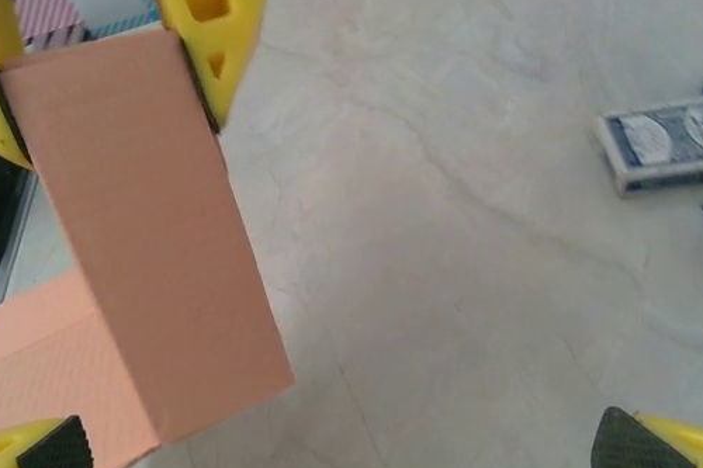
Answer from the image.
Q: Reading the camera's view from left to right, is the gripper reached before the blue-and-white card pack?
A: yes
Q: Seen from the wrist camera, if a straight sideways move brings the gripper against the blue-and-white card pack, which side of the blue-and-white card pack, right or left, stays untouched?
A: right
